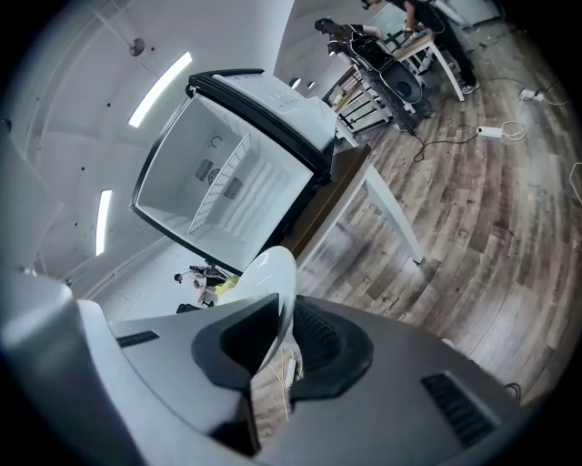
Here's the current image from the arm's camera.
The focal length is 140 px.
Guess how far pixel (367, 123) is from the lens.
Around 2.083 m
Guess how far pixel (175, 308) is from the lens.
Around 2.950 m
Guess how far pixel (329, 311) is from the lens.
Around 0.078 m
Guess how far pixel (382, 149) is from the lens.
Around 1.464 m
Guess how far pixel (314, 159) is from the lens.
Around 0.342 m
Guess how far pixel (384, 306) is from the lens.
Around 0.677 m
